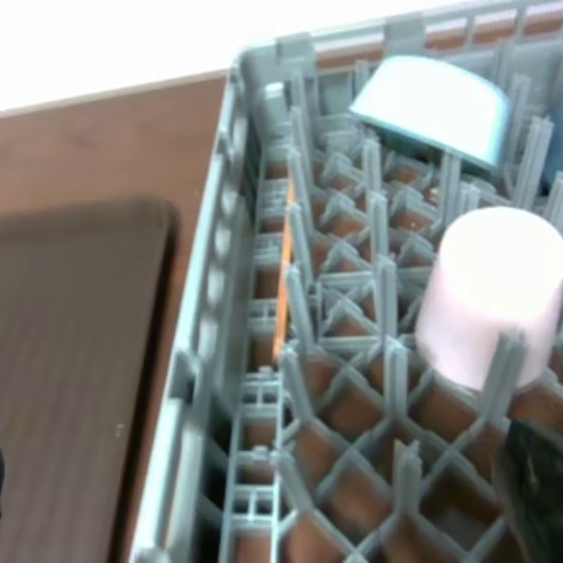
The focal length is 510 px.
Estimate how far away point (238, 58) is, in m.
0.449
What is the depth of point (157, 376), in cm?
37.6
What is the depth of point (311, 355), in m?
0.347
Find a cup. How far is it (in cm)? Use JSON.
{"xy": [493, 290], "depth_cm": 23.6}
